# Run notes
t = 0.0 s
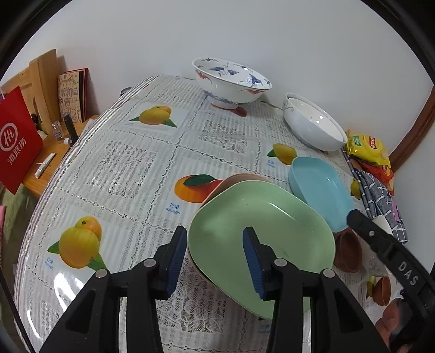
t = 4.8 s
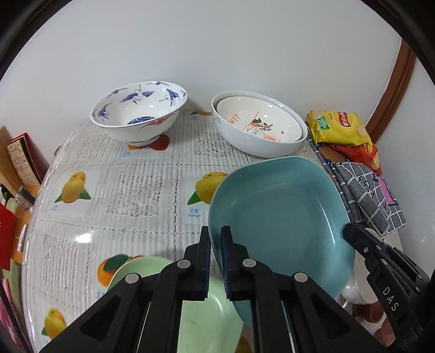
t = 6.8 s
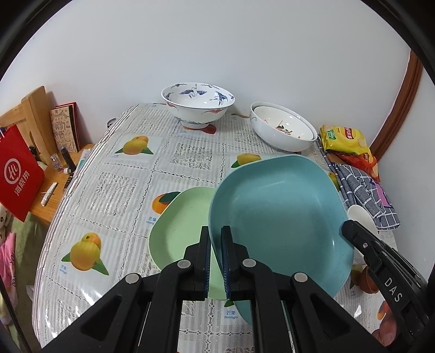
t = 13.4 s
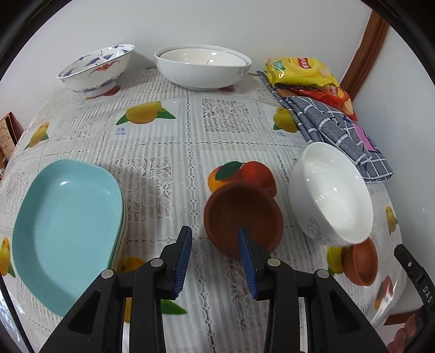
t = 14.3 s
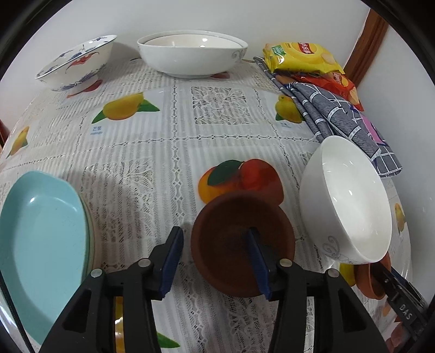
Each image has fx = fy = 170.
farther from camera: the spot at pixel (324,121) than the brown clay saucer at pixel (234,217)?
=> Yes
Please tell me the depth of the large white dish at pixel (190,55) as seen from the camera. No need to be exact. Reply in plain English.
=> The large white dish at pixel (190,55) lies at roughly 170 millimeters from the camera.
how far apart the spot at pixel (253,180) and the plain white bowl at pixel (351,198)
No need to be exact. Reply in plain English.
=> The direct distance between the spot at pixel (253,180) and the plain white bowl at pixel (351,198) works out to 123 millimeters.
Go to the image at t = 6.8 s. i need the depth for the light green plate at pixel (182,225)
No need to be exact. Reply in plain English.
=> Relative to the camera, the light green plate at pixel (182,225) sits at a depth of 222 millimeters.
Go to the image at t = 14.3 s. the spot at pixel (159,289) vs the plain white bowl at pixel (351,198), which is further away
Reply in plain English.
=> Of the spot at pixel (159,289) and the plain white bowl at pixel (351,198), the more distant from the viewpoint is the plain white bowl at pixel (351,198).
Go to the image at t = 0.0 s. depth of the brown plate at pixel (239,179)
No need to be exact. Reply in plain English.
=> The image puts the brown plate at pixel (239,179) at a depth of 194 millimeters.
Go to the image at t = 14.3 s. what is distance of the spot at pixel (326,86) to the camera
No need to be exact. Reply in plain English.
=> Measured from the camera, the spot at pixel (326,86) is 269 millimeters away.
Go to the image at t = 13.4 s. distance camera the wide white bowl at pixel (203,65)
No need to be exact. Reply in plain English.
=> The distance from the camera to the wide white bowl at pixel (203,65) is 202 millimeters.
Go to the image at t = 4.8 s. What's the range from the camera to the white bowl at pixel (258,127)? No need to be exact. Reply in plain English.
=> The range from the camera to the white bowl at pixel (258,127) is 345 millimeters.
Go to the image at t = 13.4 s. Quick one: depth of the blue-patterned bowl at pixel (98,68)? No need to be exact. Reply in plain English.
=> Along the camera's viewing axis, the blue-patterned bowl at pixel (98,68) is 173 millimeters out.
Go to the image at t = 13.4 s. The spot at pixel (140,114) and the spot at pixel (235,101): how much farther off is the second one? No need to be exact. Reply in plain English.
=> The camera's distance to the spot at pixel (235,101) is greater than its distance to the spot at pixel (140,114) by 52 millimeters.
